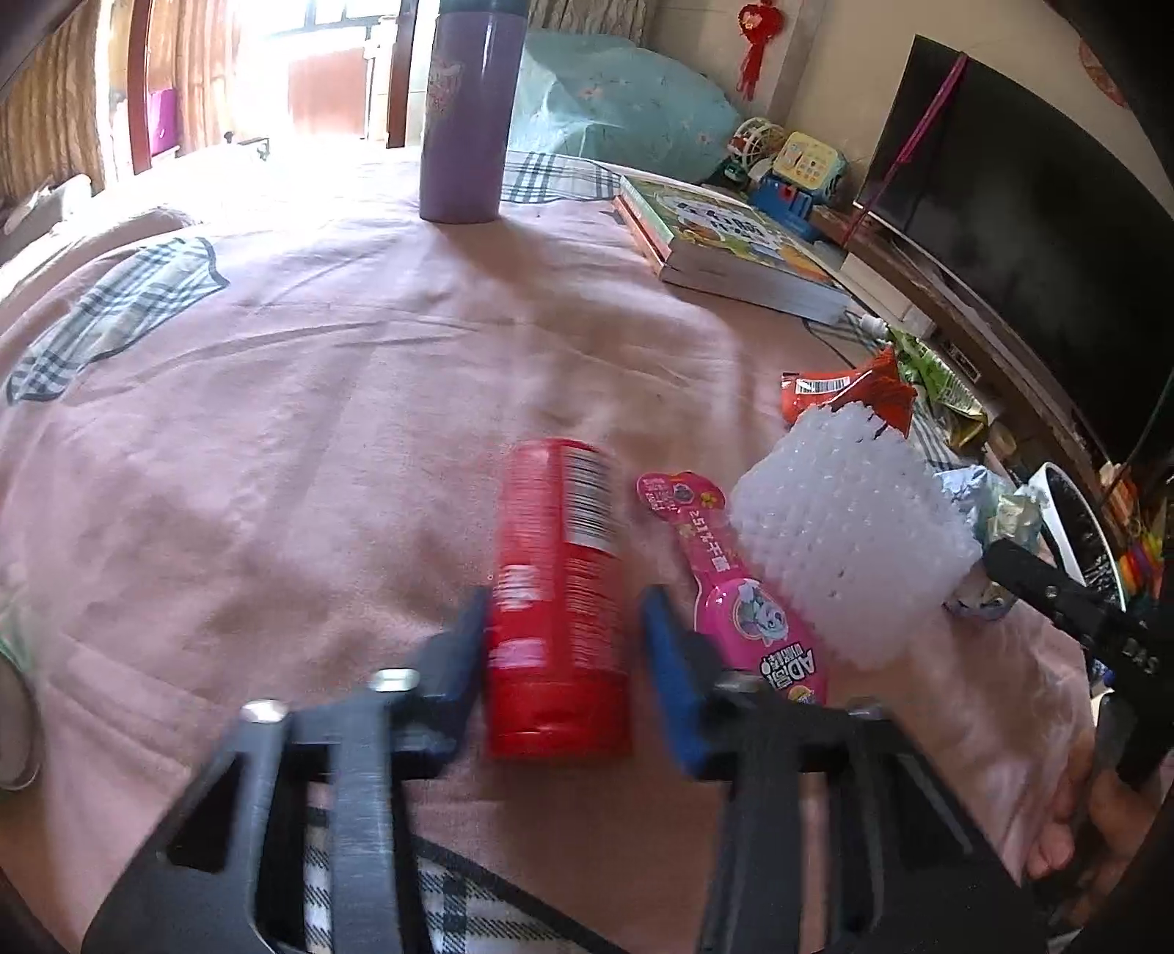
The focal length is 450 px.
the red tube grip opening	3.1 cm
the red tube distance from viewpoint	10.1 cm
